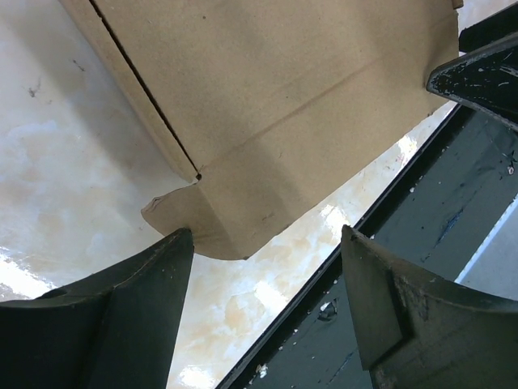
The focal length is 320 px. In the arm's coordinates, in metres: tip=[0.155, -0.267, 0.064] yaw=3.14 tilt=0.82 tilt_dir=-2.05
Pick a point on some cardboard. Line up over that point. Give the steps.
Cardboard: at (272, 99)
Spot straight below the gripper: (264, 235)
Offset right in the picture ≈ 0.003 m
Offset up in the picture ≈ 0.061 m
Picture right, in the arm's axes = (cos(yaw), sin(yaw)) = (cos(3.14), sin(3.14)) = (-1.000, 0.002)
Picture up, in the arm's axes = (-sin(yaw), cos(yaw)) = (-0.002, -1.000)
Move = offset right · picture right + offset up · picture up = 0.003 · (-1.000, 0.002) + 0.061 · (-0.002, -1.000) = (-0.003, -0.061) m
New position = tip + move = (0.155, -0.267) + (-0.003, -0.061) = (0.152, -0.328) m
Length of the move = √((-0.003)² + (-0.061)²) = 0.061 m
Lined up before moving (within 0.02 m)? 0.061 ≥ 0.02, so no
